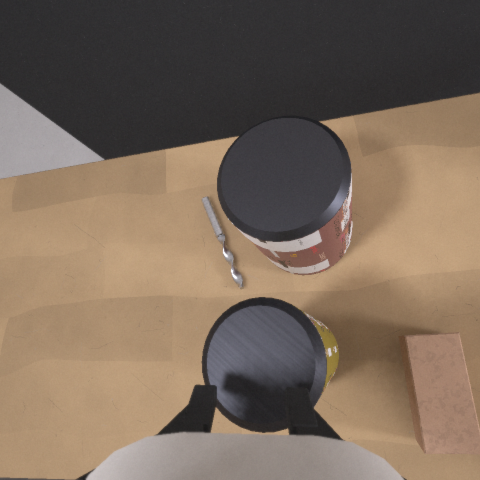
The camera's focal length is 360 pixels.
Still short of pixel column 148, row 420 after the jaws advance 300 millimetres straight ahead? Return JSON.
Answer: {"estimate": false}
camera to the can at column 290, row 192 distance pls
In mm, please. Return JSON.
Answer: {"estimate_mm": 186}
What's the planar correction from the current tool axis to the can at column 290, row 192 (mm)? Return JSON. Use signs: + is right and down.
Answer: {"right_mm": 20, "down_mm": -76}
